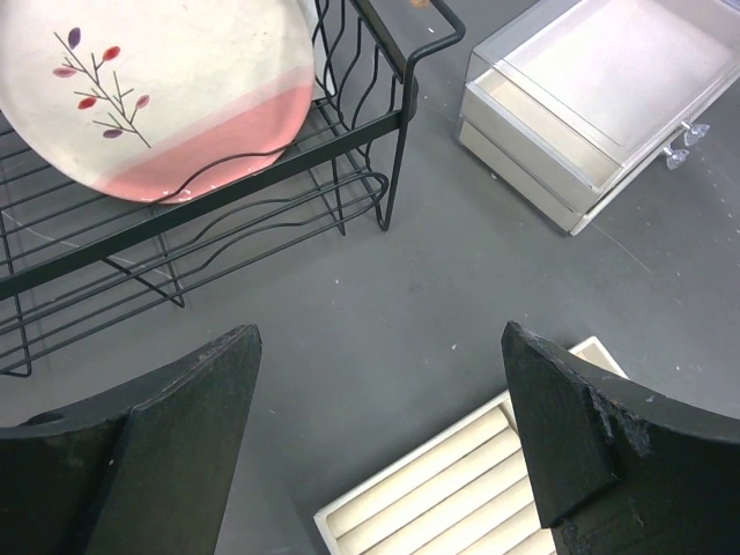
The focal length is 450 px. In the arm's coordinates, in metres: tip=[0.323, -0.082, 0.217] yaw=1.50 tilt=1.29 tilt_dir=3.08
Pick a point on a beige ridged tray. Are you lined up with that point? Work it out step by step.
Beige ridged tray: pixel (456, 497)
Where the gripper would land if it went straight down: (391, 415)
Error right in the image ≈ 0.042 m
Error up in the image ≈ -0.054 m
Image right, in the arm's axes = (cos(yaw), sin(yaw)) = (cos(1.50), sin(1.50)) = (0.071, 0.997)
Image up, in the arm's axes = (-sin(yaw), cos(yaw)) = (-0.997, 0.071)
Move = error right * image right + error up * image up = 0.042 * (0.071, 0.997) + (-0.054) * (-0.997, 0.071) = (0.057, 0.038) m
Goal = tip + move = (0.323, -0.082) + (0.057, 0.038) = (0.380, -0.044) m
Distance to move = sqrt(0.057^2 + 0.038^2) = 0.069 m
Lined up (within 0.02 m)? 0.069 >= 0.02, so no
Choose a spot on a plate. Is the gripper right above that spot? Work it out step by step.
Plate: pixel (132, 93)
Where the gripper would land if it went straight down: (391, 415)
Error right in the image ≈ -0.178 m
Error up in the image ≈ 0.202 m
Image right, in the arm's axes = (cos(yaw), sin(yaw)) = (cos(1.50), sin(1.50)) = (0.071, 0.997)
Image up, in the arm's axes = (-sin(yaw), cos(yaw)) = (-0.997, 0.071)
Move = error right * image right + error up * image up = -0.178 * (0.071, 0.997) + 0.202 * (-0.997, 0.071) = (-0.214, -0.163) m
Goal = tip + move = (0.323, -0.082) + (-0.214, -0.163) = (0.109, -0.245) m
Distance to move = sqrt((-0.214)^2 + (-0.163)^2) = 0.269 m
Lined up (within 0.02 m)? 0.269 >= 0.02, so no
